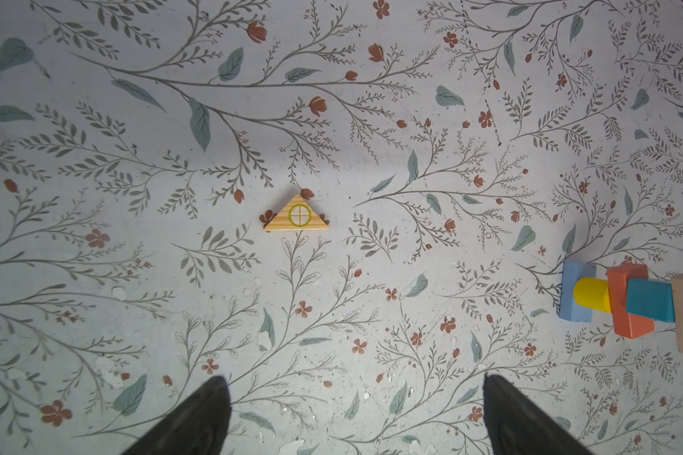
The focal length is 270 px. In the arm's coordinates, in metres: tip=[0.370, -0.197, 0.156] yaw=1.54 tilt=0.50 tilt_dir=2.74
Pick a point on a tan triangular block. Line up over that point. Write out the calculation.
Tan triangular block: pixel (296, 215)
Going straight down, the gripper lands at: (323, 297)
Gap right in the image: about -0.024 m
Gap up in the image: about 0.069 m
Image right, in the arm's axes = (cos(yaw), sin(yaw)) = (cos(1.54), sin(1.54)) = (0.031, 1.000)
Image up, in the arm's axes = (-sin(yaw), cos(yaw)) = (-1.000, 0.031)
Move = gap right * image right + gap up * image up = -0.024 * (0.031, 1.000) + 0.069 * (-1.000, 0.031) = (-0.070, -0.022) m
New position = tip + move = (0.370, -0.197) + (-0.070, -0.022) = (0.300, -0.219) m
Length of the move = sqrt((-0.070)^2 + (-0.022)^2) = 0.073 m
Lined up before the move (within 0.02 m)? 0.073 >= 0.02, so no
